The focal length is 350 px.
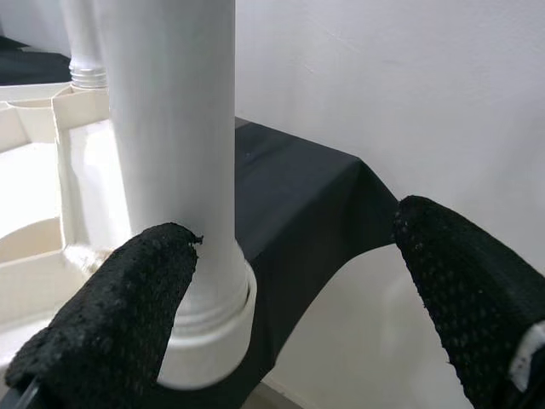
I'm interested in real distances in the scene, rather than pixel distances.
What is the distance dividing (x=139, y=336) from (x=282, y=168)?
340mm

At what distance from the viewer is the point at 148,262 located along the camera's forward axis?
0.07 meters

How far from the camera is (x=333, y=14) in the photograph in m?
0.42

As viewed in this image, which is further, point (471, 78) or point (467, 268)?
point (471, 78)

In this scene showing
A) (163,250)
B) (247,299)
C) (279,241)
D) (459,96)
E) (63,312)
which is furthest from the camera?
(459,96)

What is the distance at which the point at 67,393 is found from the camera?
5.3 centimetres

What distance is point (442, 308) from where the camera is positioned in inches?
3.01

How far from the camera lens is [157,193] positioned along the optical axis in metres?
0.10

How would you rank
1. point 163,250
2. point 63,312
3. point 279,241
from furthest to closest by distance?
point 279,241 > point 163,250 > point 63,312

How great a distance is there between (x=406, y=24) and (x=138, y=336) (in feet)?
1.38

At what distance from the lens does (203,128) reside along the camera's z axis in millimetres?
97

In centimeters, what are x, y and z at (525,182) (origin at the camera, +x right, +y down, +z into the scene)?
(27.3, -2.3, 37.3)

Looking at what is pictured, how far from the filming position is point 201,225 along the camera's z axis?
0.361ft

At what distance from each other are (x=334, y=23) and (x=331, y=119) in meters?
0.12

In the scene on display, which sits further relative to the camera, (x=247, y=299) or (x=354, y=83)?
(x=354, y=83)

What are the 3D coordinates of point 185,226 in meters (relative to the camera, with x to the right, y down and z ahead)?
(-0.028, 0.007, 0.107)

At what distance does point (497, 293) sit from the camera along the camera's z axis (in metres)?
0.06

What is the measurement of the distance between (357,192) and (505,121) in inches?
6.76

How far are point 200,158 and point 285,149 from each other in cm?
35.1

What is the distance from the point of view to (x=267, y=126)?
522 mm

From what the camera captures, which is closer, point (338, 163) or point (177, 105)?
point (177, 105)

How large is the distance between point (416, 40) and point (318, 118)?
15.0cm

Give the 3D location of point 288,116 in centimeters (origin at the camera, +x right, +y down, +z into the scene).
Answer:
(1.8, -12.6, 49.9)
